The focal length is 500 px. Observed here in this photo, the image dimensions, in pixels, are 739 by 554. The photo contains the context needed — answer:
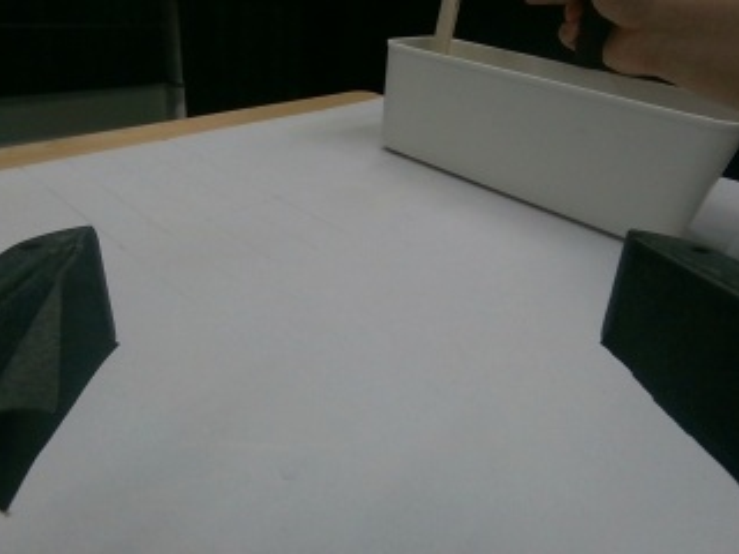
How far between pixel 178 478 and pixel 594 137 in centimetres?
33.8

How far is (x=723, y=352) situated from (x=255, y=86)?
1804mm

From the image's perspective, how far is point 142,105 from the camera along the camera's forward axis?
1740mm

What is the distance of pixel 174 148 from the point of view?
42.6 cm

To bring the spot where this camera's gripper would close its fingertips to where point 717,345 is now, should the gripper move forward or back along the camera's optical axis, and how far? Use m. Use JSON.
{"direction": "back", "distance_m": 0.033}

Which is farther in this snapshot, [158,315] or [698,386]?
[158,315]

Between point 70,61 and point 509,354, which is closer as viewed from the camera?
point 509,354

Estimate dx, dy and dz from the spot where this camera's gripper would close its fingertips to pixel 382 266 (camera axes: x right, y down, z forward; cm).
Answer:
(1.0, -0.2, 20.1)

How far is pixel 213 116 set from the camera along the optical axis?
0.520 metres

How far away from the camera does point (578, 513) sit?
184 millimetres

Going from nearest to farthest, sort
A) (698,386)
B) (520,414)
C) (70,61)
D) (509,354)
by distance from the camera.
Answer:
(698,386), (520,414), (509,354), (70,61)

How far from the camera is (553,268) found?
33.4 cm

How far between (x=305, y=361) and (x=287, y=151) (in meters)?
0.277

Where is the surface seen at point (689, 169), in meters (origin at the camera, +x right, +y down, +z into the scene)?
(0.206, -0.070, 0.337)

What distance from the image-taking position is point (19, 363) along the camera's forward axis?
0.059 meters

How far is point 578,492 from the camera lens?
191 mm

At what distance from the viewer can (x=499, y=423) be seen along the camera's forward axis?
0.703ft

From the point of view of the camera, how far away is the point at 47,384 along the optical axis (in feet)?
0.209

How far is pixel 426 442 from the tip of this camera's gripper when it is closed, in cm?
11.9

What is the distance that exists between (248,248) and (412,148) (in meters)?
0.217

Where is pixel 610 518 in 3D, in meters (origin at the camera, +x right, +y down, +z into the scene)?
(0.086, 0.086, 0.184)

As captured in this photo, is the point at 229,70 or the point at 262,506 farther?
the point at 229,70

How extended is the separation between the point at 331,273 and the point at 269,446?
127mm

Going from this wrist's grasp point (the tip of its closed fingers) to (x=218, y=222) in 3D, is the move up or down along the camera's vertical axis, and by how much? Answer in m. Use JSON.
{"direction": "up", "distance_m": 0.031}

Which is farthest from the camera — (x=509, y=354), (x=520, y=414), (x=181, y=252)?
(x=181, y=252)

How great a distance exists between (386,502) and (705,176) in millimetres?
307

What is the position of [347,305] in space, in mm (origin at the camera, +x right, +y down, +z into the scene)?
(-12, 15, 268)
